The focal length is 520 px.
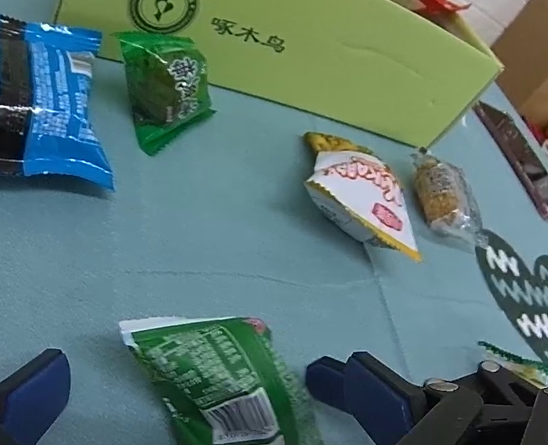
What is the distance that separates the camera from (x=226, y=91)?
0.982 ft

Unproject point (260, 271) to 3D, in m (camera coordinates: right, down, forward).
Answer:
(-0.006, 0.021, 0.226)

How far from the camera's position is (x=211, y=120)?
275 millimetres

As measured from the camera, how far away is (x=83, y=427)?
0.147 m

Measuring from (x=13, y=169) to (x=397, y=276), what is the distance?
0.196 metres

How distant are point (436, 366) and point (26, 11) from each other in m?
0.298

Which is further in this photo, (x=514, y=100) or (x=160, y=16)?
(x=514, y=100)

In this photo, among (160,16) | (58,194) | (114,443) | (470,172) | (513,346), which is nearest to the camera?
(114,443)

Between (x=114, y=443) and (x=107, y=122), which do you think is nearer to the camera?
(x=114, y=443)

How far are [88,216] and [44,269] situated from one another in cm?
3.2

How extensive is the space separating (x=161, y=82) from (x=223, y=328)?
0.125 metres

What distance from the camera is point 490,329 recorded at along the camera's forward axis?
0.294 metres

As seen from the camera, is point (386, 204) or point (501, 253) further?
point (501, 253)

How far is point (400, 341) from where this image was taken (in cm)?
24.5

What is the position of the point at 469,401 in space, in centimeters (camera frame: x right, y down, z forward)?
(4.0, 3.5, 9.5)

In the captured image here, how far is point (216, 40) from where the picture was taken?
0.888 feet

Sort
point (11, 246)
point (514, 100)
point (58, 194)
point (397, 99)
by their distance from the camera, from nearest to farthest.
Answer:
1. point (11, 246)
2. point (58, 194)
3. point (397, 99)
4. point (514, 100)

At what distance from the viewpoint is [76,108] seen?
0.195 meters

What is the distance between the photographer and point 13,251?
0.559ft

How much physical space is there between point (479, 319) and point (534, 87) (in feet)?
2.428

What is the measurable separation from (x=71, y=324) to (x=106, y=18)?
6.28 inches

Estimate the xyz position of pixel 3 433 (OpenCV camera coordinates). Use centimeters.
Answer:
(-4.4, 3.5, 7.2)

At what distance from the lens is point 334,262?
25.5 cm
